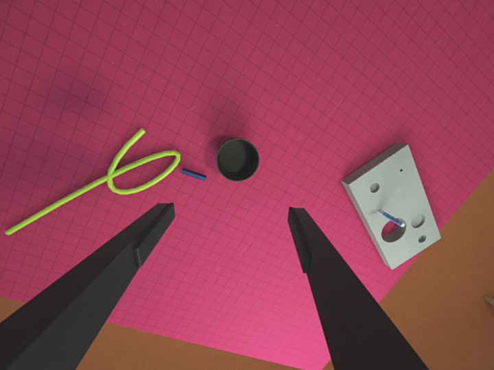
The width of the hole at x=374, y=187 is 1.5 cm.
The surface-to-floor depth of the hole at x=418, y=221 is 0.5 cm.
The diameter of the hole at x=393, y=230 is 4.5 cm.
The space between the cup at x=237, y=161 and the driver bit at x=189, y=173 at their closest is 2.5 cm.
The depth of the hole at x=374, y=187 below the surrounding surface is 0.6 cm.
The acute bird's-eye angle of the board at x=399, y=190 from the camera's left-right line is 56°.
